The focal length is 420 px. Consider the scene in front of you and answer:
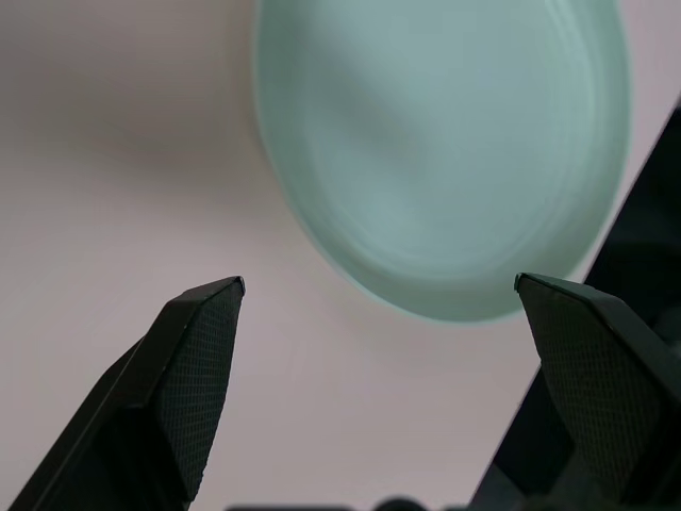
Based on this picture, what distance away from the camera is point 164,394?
0.06m

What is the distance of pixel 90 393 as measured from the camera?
0.06m

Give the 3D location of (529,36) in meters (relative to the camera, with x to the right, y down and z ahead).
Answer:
(0.094, -0.106, 0.202)

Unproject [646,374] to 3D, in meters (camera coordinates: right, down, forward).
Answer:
(0.046, 0.018, 0.062)

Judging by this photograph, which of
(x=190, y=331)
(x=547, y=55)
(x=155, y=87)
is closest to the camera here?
(x=190, y=331)

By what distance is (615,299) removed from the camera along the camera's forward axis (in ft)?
0.26

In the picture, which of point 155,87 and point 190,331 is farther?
point 155,87

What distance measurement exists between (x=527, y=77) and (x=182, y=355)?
0.685 feet

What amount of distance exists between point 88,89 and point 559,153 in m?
0.22

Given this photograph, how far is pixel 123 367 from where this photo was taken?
0.07 metres

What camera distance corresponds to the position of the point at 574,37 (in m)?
0.21

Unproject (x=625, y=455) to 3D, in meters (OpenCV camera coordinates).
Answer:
(0.047, 0.032, 0.067)

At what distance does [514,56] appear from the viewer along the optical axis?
0.20 meters

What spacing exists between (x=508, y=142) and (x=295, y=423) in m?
0.17

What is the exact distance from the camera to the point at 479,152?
200mm

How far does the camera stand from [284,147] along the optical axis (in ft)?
0.52

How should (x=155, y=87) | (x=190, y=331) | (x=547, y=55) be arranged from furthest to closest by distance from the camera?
(x=547, y=55) > (x=155, y=87) > (x=190, y=331)

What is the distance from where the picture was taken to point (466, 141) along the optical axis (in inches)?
7.70

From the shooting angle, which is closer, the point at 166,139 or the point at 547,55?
the point at 166,139

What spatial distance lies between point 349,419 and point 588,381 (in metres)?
0.14

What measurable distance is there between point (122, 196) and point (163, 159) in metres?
0.02

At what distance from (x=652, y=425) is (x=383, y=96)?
0.491ft
